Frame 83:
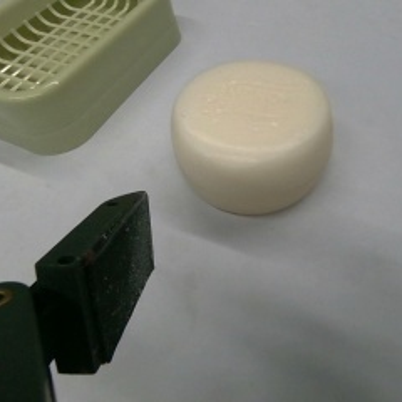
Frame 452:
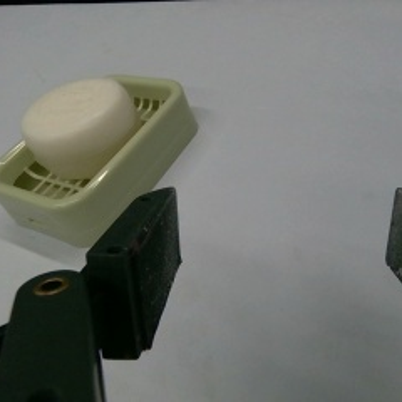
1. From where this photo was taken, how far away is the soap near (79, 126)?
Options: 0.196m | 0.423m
0.196m
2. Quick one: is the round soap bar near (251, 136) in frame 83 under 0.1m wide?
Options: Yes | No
Yes
